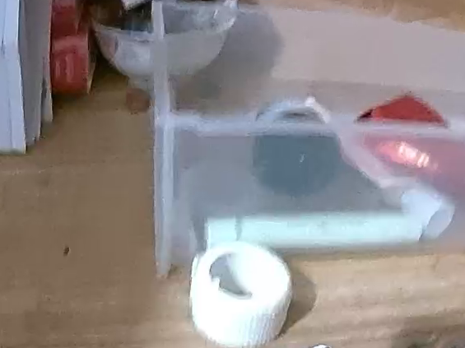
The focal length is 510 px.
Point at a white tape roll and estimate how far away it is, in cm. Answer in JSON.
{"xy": [221, 299], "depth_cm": 18.4}
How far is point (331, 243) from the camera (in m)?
0.237
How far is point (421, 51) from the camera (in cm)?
33.9
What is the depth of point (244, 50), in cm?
31.8
